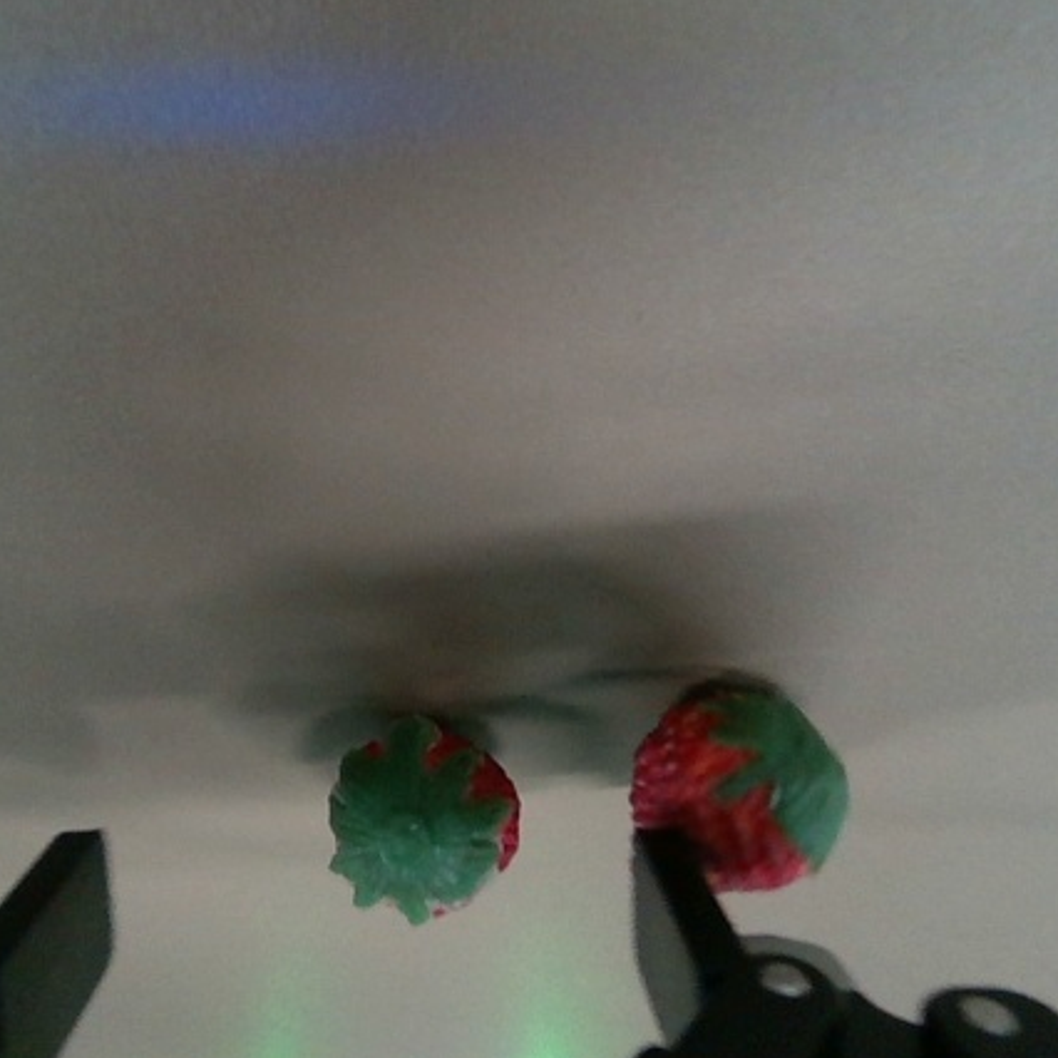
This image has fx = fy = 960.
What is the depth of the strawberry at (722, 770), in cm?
14.4
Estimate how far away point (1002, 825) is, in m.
0.186
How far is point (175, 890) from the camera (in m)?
0.210
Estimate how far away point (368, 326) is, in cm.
11.1
